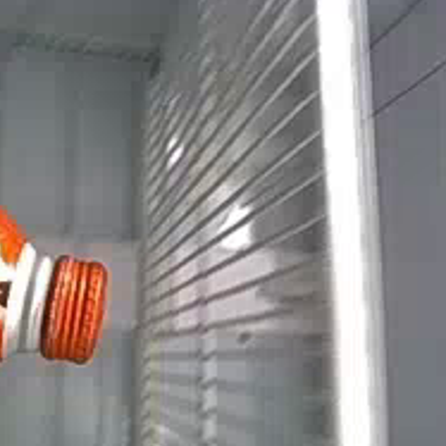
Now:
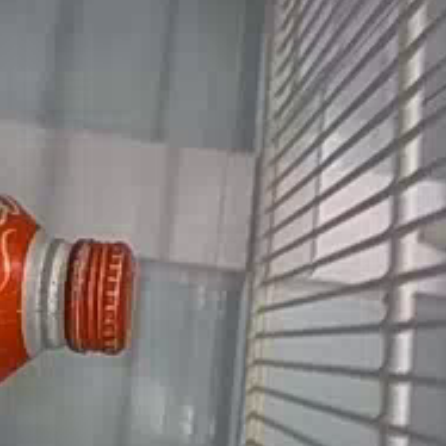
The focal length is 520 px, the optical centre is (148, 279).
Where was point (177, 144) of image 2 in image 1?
[81, 236]
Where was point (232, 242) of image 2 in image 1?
[126, 308]
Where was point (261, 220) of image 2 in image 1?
[144, 293]
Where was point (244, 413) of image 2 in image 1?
[142, 431]
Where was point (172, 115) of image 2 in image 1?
[77, 217]
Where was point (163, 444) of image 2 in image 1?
out of view
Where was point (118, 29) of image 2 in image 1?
[31, 154]
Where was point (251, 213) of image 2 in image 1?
[138, 286]
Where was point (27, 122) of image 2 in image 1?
out of view
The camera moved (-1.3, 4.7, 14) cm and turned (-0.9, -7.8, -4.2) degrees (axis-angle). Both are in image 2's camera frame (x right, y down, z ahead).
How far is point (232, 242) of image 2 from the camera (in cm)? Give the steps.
Match in image 1: (126, 308)
Lens distortion: small
Without the rotation = (126, 308) rotated by (0.9, 7.8, 4.2) degrees = (195, 301)
Parallax in y = 301 - 242 = 59 px
Pixels from centre = 301 - 279 = 22 px
Depth = (focal length · move down - pixels from centre · move ahead) / parallax = (520 · 4.7 - 22 · 14) / 59 = (2444 - 308) / 59 = 2136 / 59 = 36.2 cm
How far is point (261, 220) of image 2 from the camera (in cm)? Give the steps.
Match in image 1: (144, 293)
Lens distortion: small
Without the rotation = (144, 293) rotated by (0.9, 7.8, 4.2) degrees = (214, 287)
Parallax in y = 287 - 220 = 67 px
Pixels from centre = 287 - 279 = 8 px
Depth = (focal length · move down - pixels from centre · move ahead) / parallax = (520 · 4.7 - 8 · 14) / 67 = (2444 - 112) / 67 = 2332 / 67 = 34.8 cm
